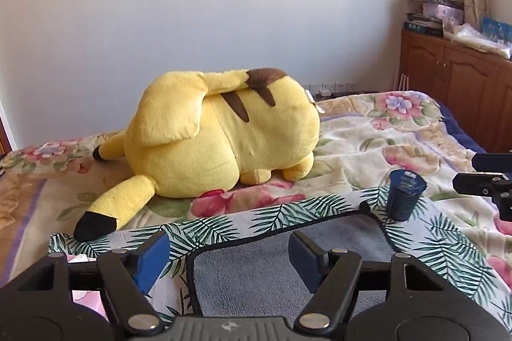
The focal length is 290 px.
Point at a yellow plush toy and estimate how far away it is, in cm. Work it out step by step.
Location: (201, 133)
Edges: (167, 73), (202, 194)
Size in the image = sqrt((202 - 167)^2 + (194 - 73)^2) = 126 px
Real size ≈ 22.4 cm
Depth = focal length * real size / size in the image = 290 * 22.4 / 126 = 51.6 cm
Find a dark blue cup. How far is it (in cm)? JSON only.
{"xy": [408, 185], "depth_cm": 38.6}
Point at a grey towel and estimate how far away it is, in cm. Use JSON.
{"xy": [253, 278], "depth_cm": 33.8}
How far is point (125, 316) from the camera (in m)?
0.061
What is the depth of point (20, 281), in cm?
6.9
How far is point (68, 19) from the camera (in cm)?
113.3
